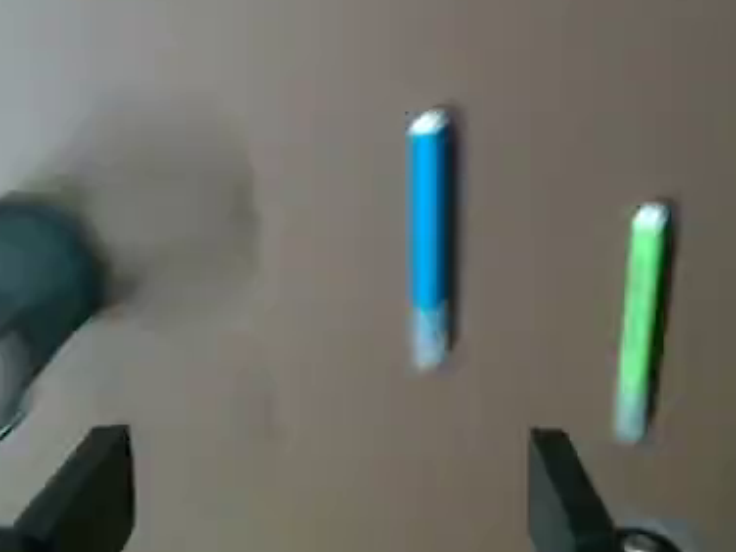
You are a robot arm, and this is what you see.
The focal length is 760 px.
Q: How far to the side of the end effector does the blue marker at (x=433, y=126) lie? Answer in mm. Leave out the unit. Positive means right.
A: 34
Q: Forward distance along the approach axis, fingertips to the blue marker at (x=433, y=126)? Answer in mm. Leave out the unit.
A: 204
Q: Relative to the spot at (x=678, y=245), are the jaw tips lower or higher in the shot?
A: lower
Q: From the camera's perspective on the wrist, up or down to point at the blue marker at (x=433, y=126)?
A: up
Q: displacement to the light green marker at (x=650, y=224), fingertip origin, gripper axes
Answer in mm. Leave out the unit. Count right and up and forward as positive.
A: [140, 8, 212]
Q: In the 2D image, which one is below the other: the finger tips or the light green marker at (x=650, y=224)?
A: the finger tips
